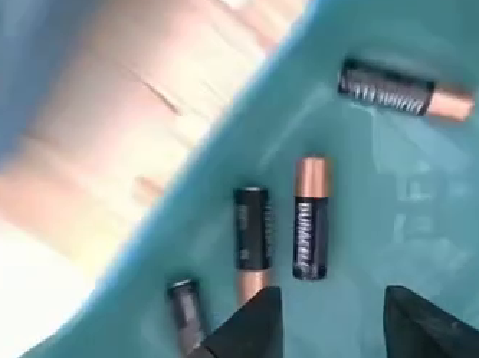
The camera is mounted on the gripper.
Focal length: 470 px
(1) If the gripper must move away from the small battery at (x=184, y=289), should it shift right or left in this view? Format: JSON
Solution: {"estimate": "right"}
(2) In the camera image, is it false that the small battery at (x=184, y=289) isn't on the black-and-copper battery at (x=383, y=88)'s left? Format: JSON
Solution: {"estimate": "yes"}
